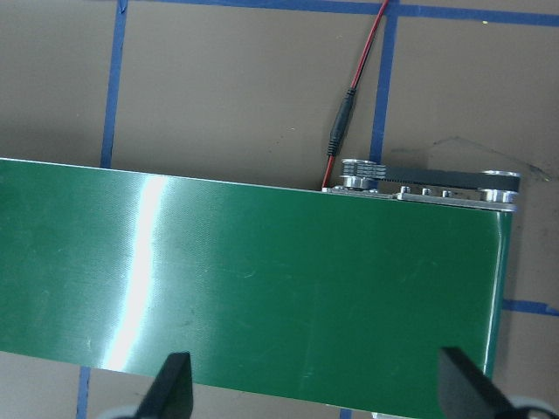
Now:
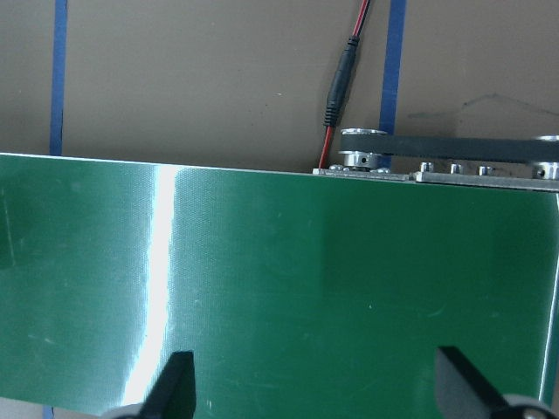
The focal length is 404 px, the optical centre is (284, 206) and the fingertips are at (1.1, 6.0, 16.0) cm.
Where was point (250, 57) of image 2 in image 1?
[270, 98]
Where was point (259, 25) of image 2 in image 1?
[278, 75]
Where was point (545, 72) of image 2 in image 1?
[494, 122]
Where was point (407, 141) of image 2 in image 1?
[392, 170]
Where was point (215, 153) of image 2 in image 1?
[239, 171]
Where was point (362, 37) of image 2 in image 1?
[358, 89]
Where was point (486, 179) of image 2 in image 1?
[447, 199]
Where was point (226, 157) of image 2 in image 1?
[248, 175]
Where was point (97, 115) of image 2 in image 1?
[142, 138]
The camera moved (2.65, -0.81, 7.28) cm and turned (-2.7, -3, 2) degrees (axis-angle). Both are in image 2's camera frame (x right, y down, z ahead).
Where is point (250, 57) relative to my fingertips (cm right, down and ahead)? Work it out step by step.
Match in image 1: (270, 98)
Lens distortion: small
With the camera's turn undone = (270, 98) rotated by (2.7, 3, -2) degrees = (287, 78)
Parallax in x = 287 - 250 = 37 px
Pixels from centre = 287 - 284 = 3 px
Depth = (focal length · move right - pixels from centre · move ahead) / parallax = (404 · 2.65 - 3 · 7.28) / 37 = (1070.6 - 21.84) / 37 = 1048.76 / 37 = 28.3 cm
Right of the camera = (x - centre x) · depth / focal length = (250 - 284) · 28.3 / 404 = -2.4 cm
Down from the camera = (y - centre y) · depth / focal length = (57 - 206) · 28.3 / 404 = -10.4 cm
From the fingertips = (right, down, depth) - fingertips = (-2.4, -10.4, 28.3) - (1.1, 6.0, 16.0) = (-3.5, -16.4, 12.3) cm
Between the fingers? no
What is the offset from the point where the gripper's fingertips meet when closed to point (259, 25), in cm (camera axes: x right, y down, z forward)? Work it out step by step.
Match in image 1: (278, 75)
Lens distortion: small
With the camera's turn undone = (278, 75) rotated by (2.7, 3, -2) degrees = (294, 53)
Parallax in x = 294 - 259 = 35 px
Pixels from centre = 294 - 284 = 10 px
Depth = (focal length · move right - pixels from centre · move ahead) / parallax = (404 · 2.65 - 10 · 7.28) / 35 = (1070.6 - 72.8) / 35 = 997.8 / 35 = 28.5 cm
Right of the camera = (x - centre x) · depth / focal length = (259 - 284) · 28.5 / 404 = -1.8 cm
Down from the camera = (y - centre y) · depth / focal length = (25 - 206) · 28.5 / 404 = -12.8 cm
From the fingertips = (right, down, depth) - fingertips = (-1.8, -12.8, 28.5) - (1.1, 6.0, 16.0) = (-2.9, -18.8, 12.5) cm
Between the fingers? no
